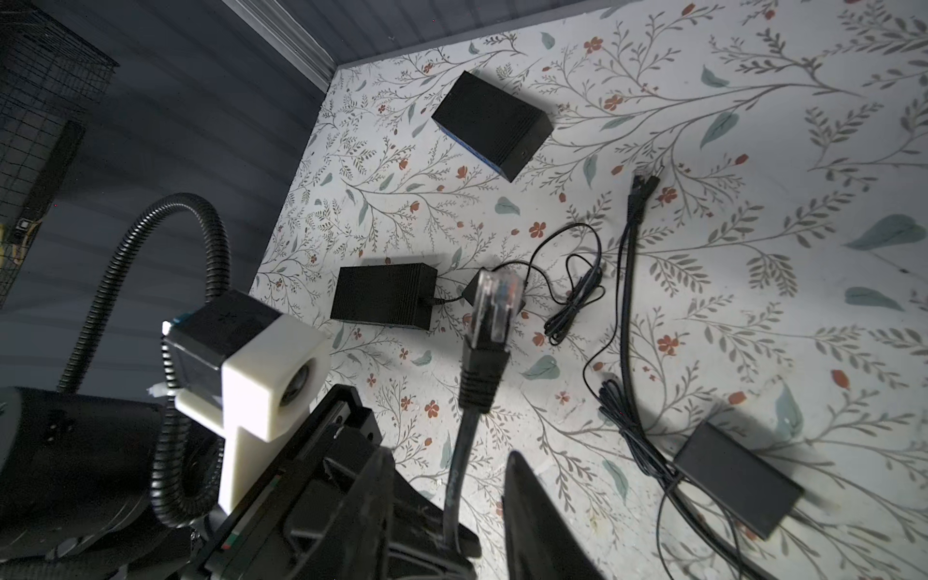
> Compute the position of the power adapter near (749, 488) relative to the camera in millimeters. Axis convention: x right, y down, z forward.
[170, 108, 183]
